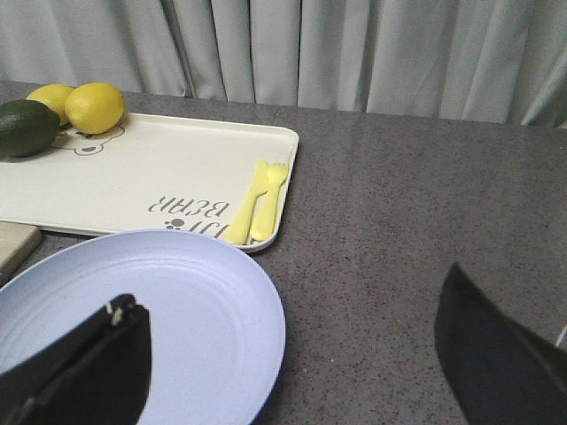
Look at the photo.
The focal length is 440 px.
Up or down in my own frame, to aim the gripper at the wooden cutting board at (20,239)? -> Go down.
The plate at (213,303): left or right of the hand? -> It's left for the plate at (213,303).
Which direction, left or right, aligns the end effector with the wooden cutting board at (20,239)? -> Easy: left.
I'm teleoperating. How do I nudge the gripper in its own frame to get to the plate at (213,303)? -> The gripper should go 6.0 cm to the left, 13.5 cm down and 21.1 cm forward.
